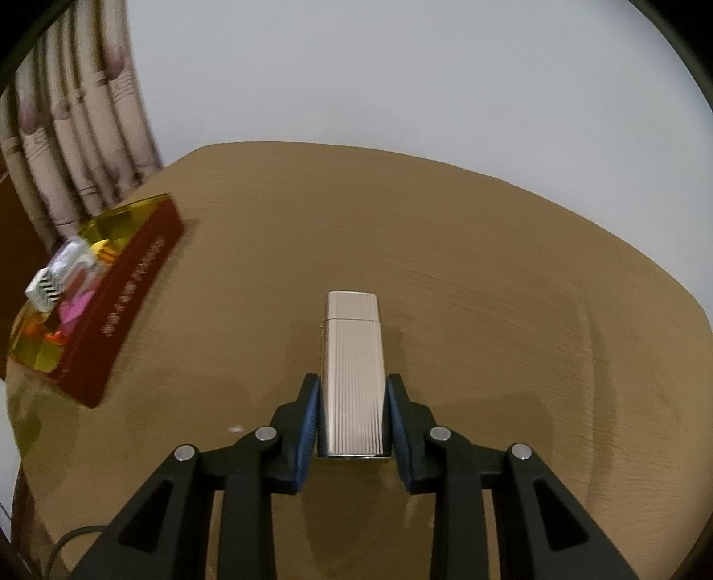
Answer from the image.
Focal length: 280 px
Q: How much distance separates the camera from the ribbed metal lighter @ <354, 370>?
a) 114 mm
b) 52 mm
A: a)
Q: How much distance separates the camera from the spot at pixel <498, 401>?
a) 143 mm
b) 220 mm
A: a)
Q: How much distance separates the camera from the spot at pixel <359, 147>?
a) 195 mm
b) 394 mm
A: b)
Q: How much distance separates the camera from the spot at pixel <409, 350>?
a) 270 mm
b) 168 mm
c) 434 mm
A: b)
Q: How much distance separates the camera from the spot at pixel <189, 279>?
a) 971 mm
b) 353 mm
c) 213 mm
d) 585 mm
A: c)
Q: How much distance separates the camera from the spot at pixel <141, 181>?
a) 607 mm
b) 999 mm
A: a)
